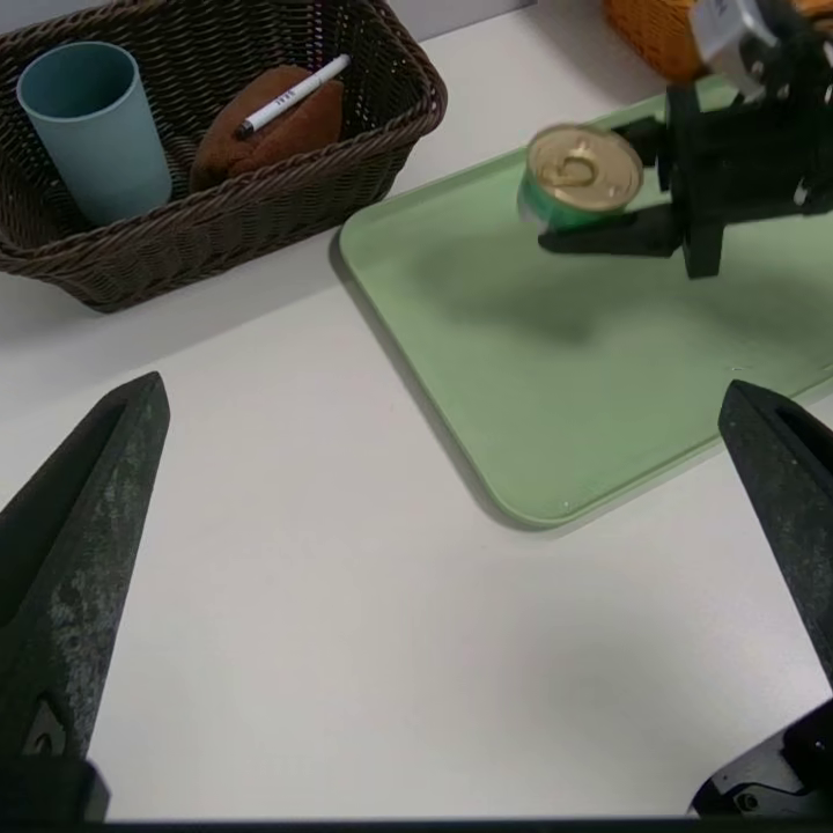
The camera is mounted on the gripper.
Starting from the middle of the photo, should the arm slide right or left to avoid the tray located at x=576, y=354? left
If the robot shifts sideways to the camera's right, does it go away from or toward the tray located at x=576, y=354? toward
